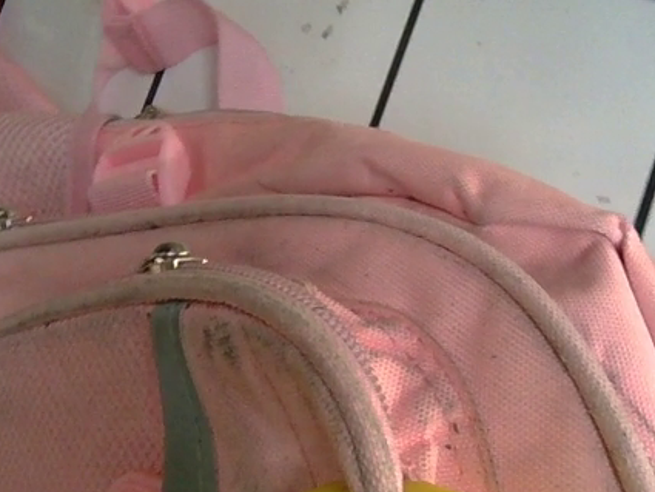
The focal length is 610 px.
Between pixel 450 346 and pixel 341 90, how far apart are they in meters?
0.16

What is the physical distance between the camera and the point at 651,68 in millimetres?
204

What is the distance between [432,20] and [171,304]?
0.552ft

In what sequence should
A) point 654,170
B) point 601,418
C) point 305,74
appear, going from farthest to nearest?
point 305,74
point 654,170
point 601,418

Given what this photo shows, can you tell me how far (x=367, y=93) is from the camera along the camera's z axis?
0.24 meters

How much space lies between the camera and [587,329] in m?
0.10

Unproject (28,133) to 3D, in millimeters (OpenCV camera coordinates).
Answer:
(-103, -38, 220)

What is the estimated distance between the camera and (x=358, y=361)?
86 millimetres

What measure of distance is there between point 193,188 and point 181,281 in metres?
0.08

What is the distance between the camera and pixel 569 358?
3.88 inches

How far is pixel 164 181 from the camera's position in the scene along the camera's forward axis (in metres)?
0.18

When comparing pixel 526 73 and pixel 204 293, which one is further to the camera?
pixel 526 73

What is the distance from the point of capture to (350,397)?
0.08 metres

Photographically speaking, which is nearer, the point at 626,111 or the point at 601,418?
the point at 601,418

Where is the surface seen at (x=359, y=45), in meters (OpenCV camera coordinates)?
(0.013, -0.077, 0.242)

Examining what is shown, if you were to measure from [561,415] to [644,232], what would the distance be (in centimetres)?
12.1

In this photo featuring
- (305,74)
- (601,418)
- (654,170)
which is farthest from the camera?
(305,74)

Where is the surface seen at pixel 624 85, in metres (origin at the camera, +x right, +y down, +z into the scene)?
(0.102, -0.055, 0.206)

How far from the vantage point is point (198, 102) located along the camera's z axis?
10.18 inches

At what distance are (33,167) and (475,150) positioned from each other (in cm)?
15.1

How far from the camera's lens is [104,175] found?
19.2 cm

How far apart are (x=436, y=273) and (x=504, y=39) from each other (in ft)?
0.46

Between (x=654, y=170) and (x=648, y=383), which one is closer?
(x=648, y=383)
